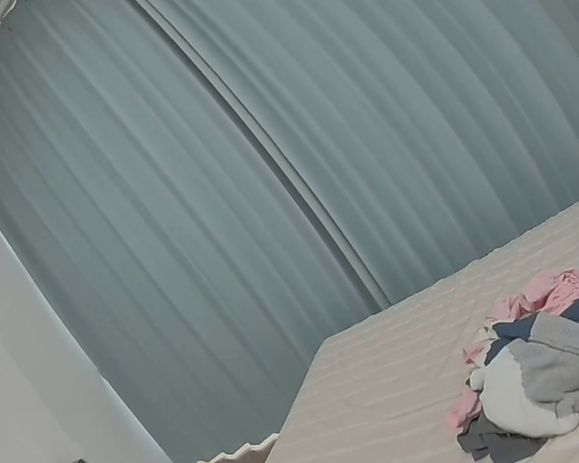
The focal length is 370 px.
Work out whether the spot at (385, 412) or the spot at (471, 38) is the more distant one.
the spot at (471, 38)
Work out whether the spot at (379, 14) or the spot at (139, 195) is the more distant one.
the spot at (139, 195)
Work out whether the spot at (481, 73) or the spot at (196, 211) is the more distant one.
the spot at (196, 211)
